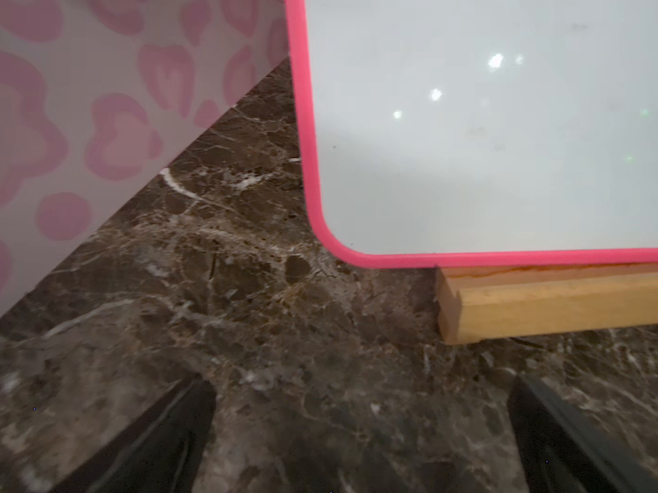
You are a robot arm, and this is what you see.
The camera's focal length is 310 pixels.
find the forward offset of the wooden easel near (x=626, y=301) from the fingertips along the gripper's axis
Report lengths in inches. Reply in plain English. Along the tool axis, the wooden easel near (x=626, y=301) sits beyond the tool tip by 0.9 inches.
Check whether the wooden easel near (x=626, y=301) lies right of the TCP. Yep
